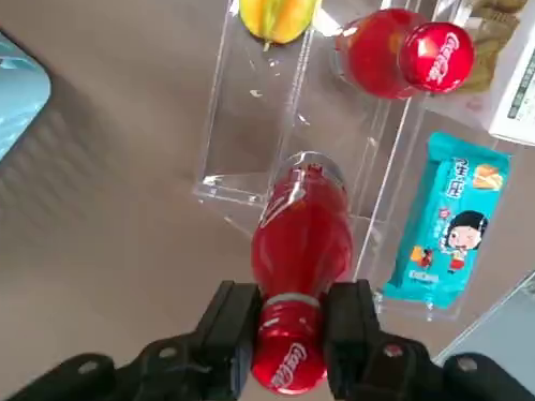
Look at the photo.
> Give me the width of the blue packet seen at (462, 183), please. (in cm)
approx. 4.9 centimetres
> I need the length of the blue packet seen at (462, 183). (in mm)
approx. 114 millimetres
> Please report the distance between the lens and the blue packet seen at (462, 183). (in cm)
approx. 25.9 centimetres
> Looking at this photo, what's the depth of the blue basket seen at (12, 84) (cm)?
approx. 31.9 centimetres
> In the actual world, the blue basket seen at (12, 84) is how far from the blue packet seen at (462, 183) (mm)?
approx. 343 millimetres
